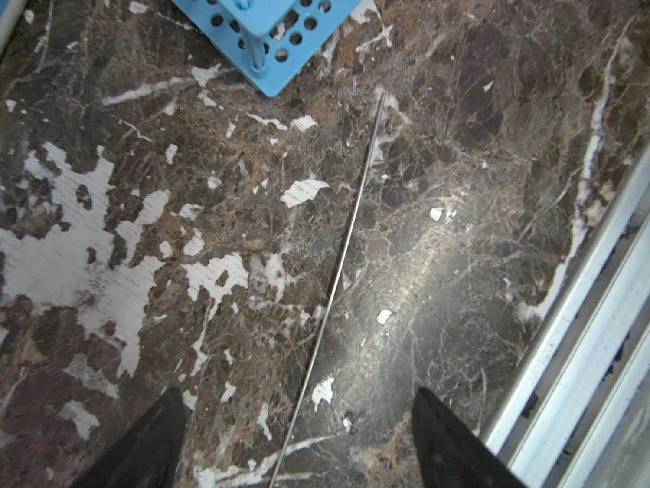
Approaching the aluminium rail @ 611,293 to sweep it apart from the thin metal rod @ 344,248: come at it from the left or right, in camera terms?
left
If I want to set a napkin beside the thin metal rod @ 344,248 on the side facing the aluminium rail @ 611,293, which side of the thin metal rod @ 344,248 is that in the image, right or left?
right
